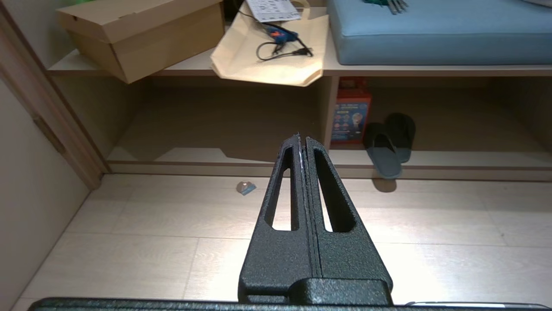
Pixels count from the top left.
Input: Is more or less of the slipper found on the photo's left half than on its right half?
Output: Less
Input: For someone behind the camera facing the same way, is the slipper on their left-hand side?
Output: No
